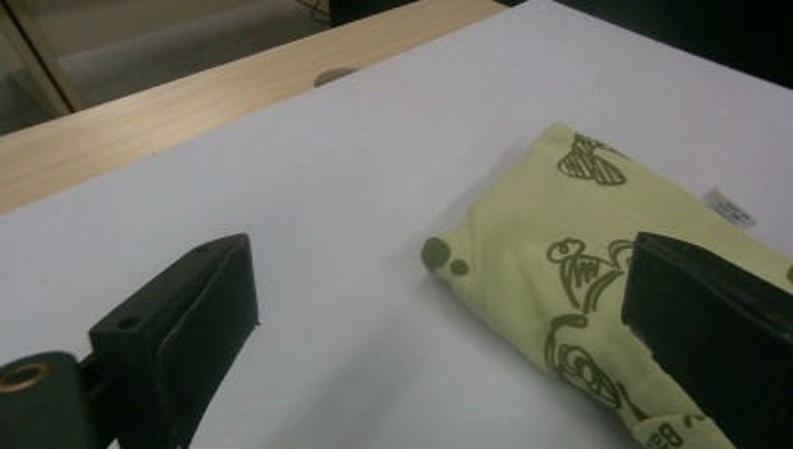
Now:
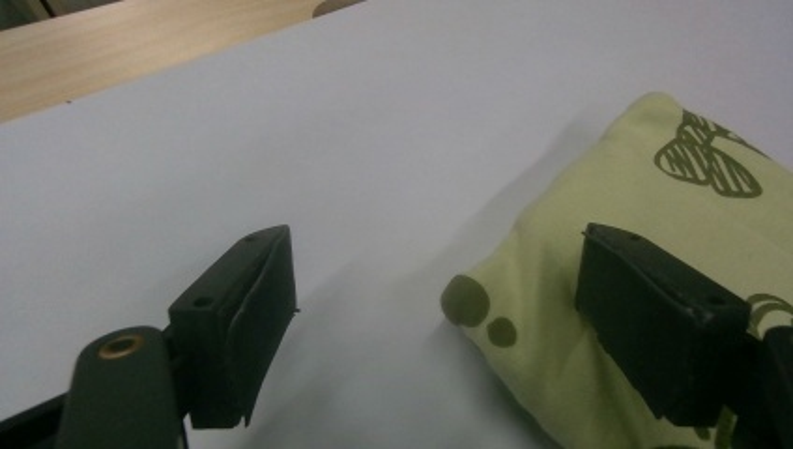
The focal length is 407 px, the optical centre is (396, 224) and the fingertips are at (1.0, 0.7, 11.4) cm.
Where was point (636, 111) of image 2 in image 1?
[546, 136]
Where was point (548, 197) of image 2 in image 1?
[486, 192]
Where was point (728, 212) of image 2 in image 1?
[605, 194]
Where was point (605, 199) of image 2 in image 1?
[523, 191]
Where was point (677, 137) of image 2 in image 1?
[572, 150]
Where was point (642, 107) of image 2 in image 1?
[549, 134]
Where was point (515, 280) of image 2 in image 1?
[467, 239]
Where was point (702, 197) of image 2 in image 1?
[588, 187]
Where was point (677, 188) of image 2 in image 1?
[572, 182]
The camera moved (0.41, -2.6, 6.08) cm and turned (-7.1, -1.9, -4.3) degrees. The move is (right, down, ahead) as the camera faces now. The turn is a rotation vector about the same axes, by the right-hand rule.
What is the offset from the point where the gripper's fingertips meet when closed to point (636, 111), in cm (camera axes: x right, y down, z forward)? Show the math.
Match in image 1: (546, 136)
Lens distortion: small
Corrected for the turn = (546, 136) rotated by (7.1, 1.9, 4.3) degrees = (575, 93)
Shift in x = 575 − 636 = -61 px
Pixels from centre = 575 − 396 = 179 px
Depth = (focal length × move right − pixels from centre × move ahead) ÷ shift = (407 × 0.41 − 179 × 6.08) ÷ (-61) = (166.87 − 1088.32) ÷ (-61) = -921.45 ÷ (-61) = 15.1 cm
Right of the camera = (x − centre x) × depth ÷ focal length = (636 − 396) × 15.1 ÷ 407 = 8.9 cm
Down from the camera = (y − centre y) × depth ÷ focal length = (111 − 224) × 15.1 ÷ 407 = -4.2 cm
From the fingertips = (right, down, depth) − fingertips = (8.9, -4.2, 15.1) − (1.0, 0.7, 11.4) = (7.9, -4.9, 3.7) cm
Would the fingertips close on that exact spot? no
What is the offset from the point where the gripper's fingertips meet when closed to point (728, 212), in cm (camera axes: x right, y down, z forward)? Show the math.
Match in image 1: (605, 194)
Lens distortion: small
Corrected for the turn = (605, 194) rotated by (7.1, 1.9, 4.3) degrees = (629, 159)
Shift in x = 629 − 728 = -99 px
Pixels from centre = 629 − 396 = 233 px
Depth = (focal length × move right − pixels from centre × move ahead) ÷ shift = (407 × 0.41 − 233 × 6.08) ÷ (-99) = (166.87 − 1416.64) ÷ (-99) = -1249.77 ÷ (-99) = 12.6 cm
Right of the camera = (x − centre x) × depth ÷ focal length = (728 − 396) × 12.6 ÷ 407 = 10.3 cm
Down from the camera = (y − centre y) × depth ÷ focal length = (212 − 224) × 12.6 ÷ 407 = -0.4 cm
From the fingertips = (right, down, depth) − fingertips = (10.3, -0.4, 12.6) − (1.0, 0.7, 11.4) = (9.3, -1.1, 1.2) cm
Would the fingertips close on that exact spot? no
